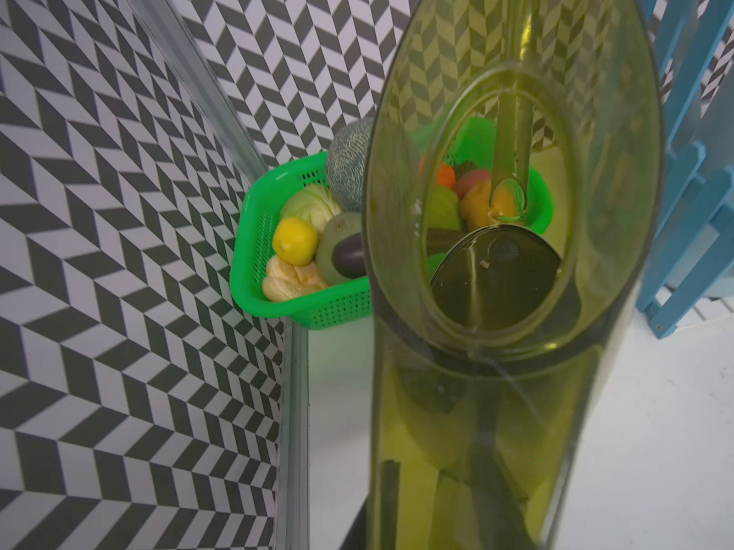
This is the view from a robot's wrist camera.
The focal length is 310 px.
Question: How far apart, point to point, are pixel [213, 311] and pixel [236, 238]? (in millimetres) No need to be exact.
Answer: ~123 mm

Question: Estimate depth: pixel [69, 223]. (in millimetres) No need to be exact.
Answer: ~239 mm

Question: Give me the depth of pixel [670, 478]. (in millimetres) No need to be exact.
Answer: ~226 mm

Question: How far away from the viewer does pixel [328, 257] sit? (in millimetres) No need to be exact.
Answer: ~375 mm

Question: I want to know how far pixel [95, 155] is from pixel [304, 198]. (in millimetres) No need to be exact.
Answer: ~217 mm

